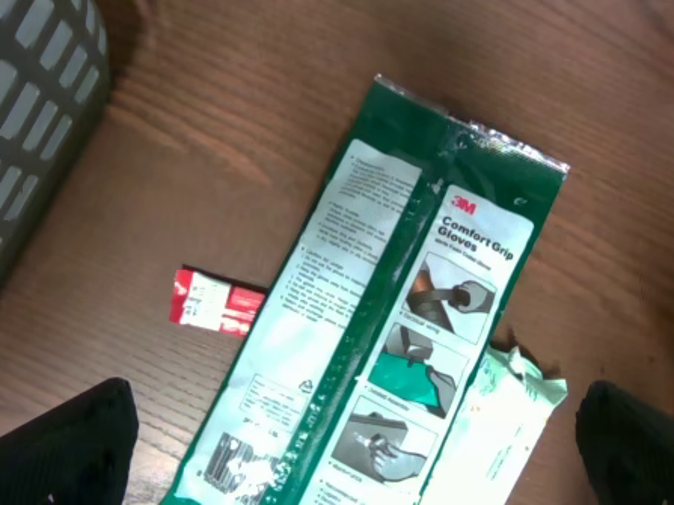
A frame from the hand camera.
left or right from the jaws to the green glove package @ (324,431) ... Left
required lateral move for the small red packet @ (217,303) ... Left
the green glove package @ (324,431) distance along gripper axis ... 133 mm
forward reach from the jaw tips to the small red packet @ (217,303) ... 183 mm
the green glove package @ (324,431) up/down from approach axis (gripper frame) ... Down: 155 mm
